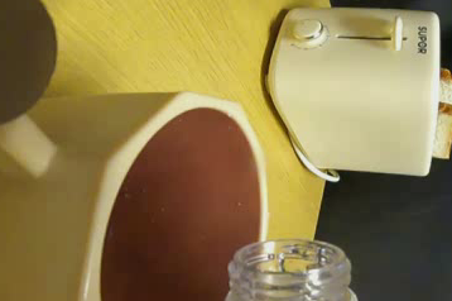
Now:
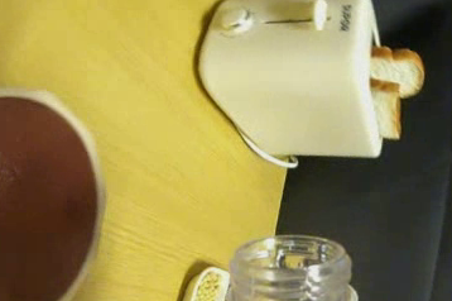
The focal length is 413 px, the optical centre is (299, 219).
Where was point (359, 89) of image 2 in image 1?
[429, 110]
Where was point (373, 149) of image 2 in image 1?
[424, 168]
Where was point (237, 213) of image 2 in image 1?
[282, 224]
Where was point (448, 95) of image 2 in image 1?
out of view
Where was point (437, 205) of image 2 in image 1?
out of view
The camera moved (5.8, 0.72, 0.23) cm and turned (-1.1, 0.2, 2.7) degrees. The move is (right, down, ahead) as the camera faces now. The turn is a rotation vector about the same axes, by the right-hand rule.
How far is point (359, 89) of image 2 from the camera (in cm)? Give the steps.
Same point in image 1: (429, 110)
Lens distortion: too large to triangulate
Depth: about 34.2 cm
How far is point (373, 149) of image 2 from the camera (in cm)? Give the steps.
Same point in image 1: (424, 168)
Lens distortion: too large to triangulate
Depth: about 45.7 cm
